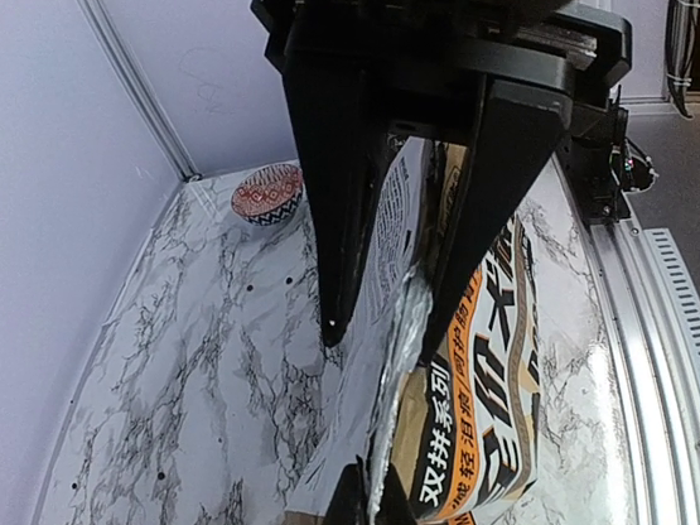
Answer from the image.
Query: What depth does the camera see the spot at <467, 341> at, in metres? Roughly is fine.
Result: Approximately 0.18 m
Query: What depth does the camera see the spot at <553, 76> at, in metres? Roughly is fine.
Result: Approximately 0.08 m
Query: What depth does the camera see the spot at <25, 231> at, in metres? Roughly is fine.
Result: Approximately 0.51 m
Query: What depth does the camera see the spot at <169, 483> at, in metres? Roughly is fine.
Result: Approximately 0.41 m
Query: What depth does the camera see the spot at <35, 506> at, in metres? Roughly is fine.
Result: Approximately 0.42 m
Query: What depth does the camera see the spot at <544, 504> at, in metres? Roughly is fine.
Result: Approximately 0.30 m
